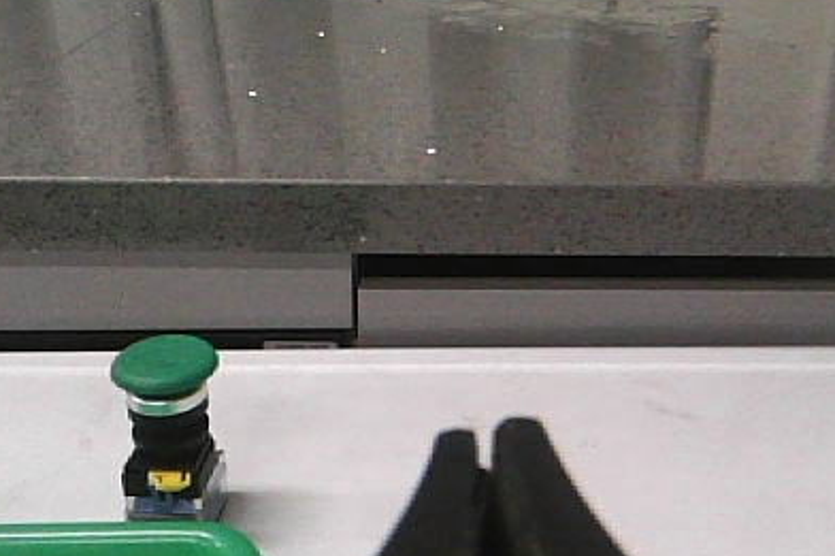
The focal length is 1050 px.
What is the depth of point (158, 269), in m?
0.549
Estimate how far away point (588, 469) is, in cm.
46.6
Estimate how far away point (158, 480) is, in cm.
39.3
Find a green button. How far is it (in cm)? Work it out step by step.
Location: (171, 363)
Edges: (113, 366), (216, 366)
Size in pixels = 216 − 113 = 103 px
Real size ≈ 3.7 cm
Distance from the camera = focal length × real size / size in pixels = 1050 × 3.7 / 103 = 37.7 cm
